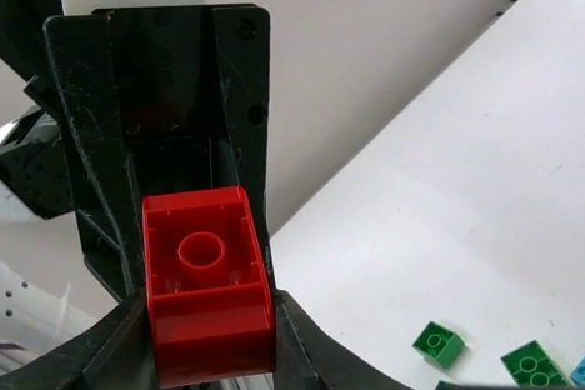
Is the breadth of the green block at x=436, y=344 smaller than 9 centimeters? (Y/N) Y.
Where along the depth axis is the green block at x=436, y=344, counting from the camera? ~45.7 centimeters.
